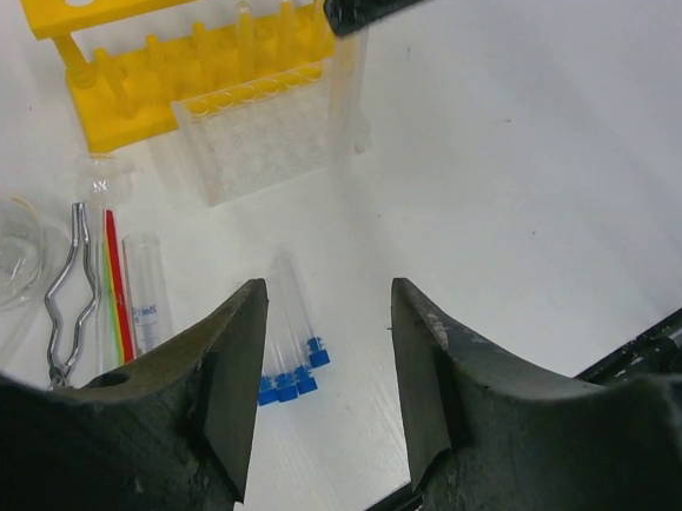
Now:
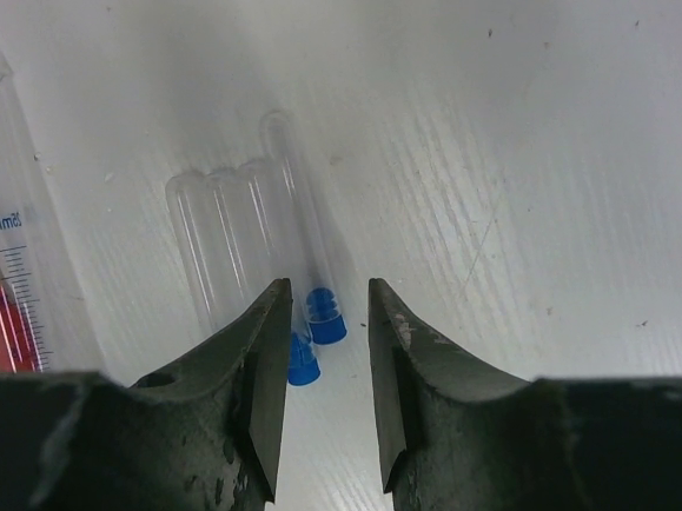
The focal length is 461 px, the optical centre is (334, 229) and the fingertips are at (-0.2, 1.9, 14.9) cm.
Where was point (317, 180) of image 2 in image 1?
[307, 283]
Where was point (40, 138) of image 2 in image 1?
[168, 272]
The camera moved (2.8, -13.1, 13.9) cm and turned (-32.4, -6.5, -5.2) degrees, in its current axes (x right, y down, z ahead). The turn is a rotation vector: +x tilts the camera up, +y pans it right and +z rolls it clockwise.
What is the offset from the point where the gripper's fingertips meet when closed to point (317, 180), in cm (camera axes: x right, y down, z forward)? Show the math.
Same point in image 1: (307, 283)
Lens distortion: small
With the camera's turn undone = (307, 283) rotated by (32.4, 6.5, 5.2) degrees = (368, 7)
Parallax in y = 7 - 180 = -173 px
Pixels from centre = 7 - 229 = -222 px
Depth = (focal length · move down - pixels from centre · move ahead) / parallax = (461 · (-13.1) - (-222) · 13.9) / (-173) = (-6039.1 - (-3085.8)) / (-173) = -2953.3 / (-173) = 17.1 cm
Right of the camera = (x - centre x) · depth / focal length = (317 - 334) · 17.1 / 461 = -0.6 cm
Down from the camera = (y - centre y) · depth / focal length = (180 - 229) · 17.1 / 461 = -1.8 cm
Offset = (right, down, depth) - fingertips = (-0.6, -1.8, 17.1) - (-0.2, 1.9, 14.9) = (-0.4, -3.7, 2.2) cm
Between the fingers? no
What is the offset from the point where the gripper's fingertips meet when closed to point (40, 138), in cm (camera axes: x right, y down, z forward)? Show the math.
Same point in image 1: (168, 272)
Lens distortion: small
With the camera's turn undone = (168, 272) rotated by (32.4, 6.5, 5.2) degrees = (219, -18)
Parallax in x = 219 - 40 = 179 px
Pixels from centre = 219 - 334 = -115 px
Depth = (focal length · move right - pixels from centre · move ahead) / parallax = (461 · 2.8 - (-115) · 13.9) / 179 = (1290.8 - (-1598.5)) / 179 = 2889.3 / 179 = 16.1 cm
Right of the camera = (x - centre x) · depth / focal length = (40 - 334) · 16.1 / 461 = -10.3 cm
Down from the camera = (y - centre y) · depth / focal length = (138 - 229) · 16.1 / 461 = -3.2 cm
Offset = (right, down, depth) - fingertips = (-10.3, -3.2, 16.1) - (-0.2, 1.9, 14.9) = (-10.1, -5.1, 1.2) cm
Between the fingers? no
